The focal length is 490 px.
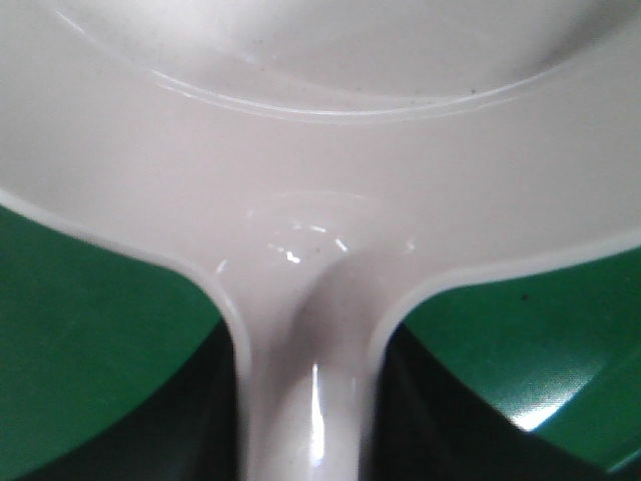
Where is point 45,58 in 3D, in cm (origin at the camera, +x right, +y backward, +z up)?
(-5.9, -11.3, 3.6)

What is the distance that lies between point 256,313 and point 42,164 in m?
0.055

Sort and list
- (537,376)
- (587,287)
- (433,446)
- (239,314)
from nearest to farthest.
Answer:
(433,446) → (239,314) → (587,287) → (537,376)

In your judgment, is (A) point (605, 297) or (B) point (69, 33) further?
(A) point (605, 297)

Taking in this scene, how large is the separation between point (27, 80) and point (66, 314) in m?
0.121

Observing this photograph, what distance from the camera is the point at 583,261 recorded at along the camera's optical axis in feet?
0.524

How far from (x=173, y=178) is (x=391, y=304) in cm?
5.7

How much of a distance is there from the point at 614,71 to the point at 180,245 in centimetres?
10.2

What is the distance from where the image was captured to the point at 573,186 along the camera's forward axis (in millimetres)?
105

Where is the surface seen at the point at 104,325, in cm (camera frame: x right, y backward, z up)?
(-8.2, -20.3, -4.3)

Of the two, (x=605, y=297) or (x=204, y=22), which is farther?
(x=605, y=297)

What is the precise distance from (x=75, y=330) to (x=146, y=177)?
0.407 feet

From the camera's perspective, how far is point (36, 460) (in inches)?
9.76

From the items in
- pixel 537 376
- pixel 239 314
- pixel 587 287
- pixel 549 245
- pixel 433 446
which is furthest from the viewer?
pixel 537 376

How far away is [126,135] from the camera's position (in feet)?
0.373

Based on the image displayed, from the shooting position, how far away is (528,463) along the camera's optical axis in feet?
0.187

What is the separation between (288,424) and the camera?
0.072m

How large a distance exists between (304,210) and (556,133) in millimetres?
59

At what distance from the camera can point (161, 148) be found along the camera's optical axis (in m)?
0.116

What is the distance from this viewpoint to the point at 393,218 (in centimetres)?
11.2

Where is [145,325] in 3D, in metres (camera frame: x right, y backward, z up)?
(-0.063, -0.197, -0.042)

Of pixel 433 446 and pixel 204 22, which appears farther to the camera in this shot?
pixel 204 22

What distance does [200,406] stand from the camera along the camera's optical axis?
7.4 centimetres
